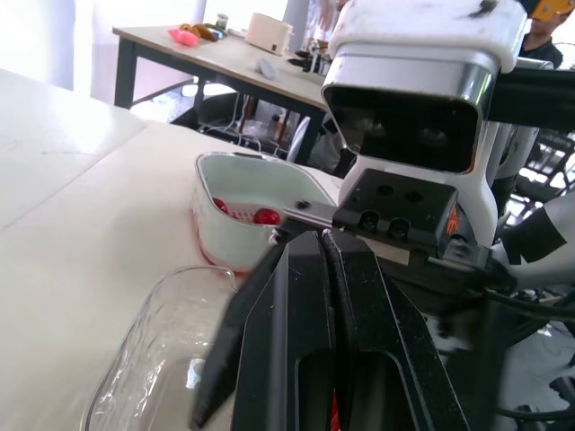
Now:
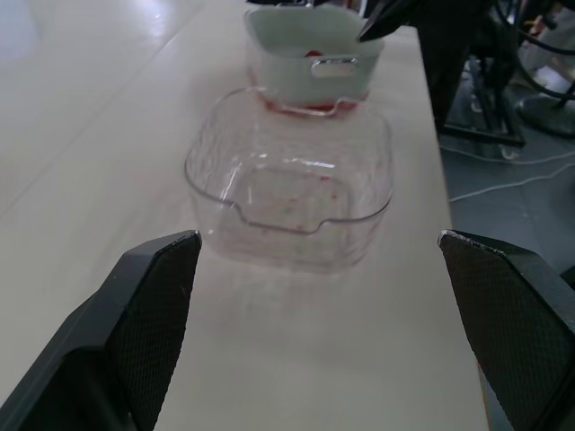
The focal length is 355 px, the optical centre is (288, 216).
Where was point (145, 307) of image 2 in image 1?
on the gripper
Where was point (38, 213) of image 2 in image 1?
out of view
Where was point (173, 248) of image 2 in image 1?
on the gripper
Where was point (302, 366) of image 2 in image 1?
out of view
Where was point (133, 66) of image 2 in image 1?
[45, 188]
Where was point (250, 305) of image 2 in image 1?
out of view
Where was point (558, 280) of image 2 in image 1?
on the gripper
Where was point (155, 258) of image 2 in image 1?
on the gripper
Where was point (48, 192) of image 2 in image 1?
out of view
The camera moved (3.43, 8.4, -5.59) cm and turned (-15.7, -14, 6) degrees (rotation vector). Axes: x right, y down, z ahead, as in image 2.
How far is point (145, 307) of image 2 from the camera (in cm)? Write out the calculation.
Match in image 1: it moves with the camera, so can't triangulate
Depth by eye ≈ 6.6 cm
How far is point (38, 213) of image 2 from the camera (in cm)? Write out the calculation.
Match in image 1: out of view, so can't triangulate
Depth by eye ≈ 29.8 cm
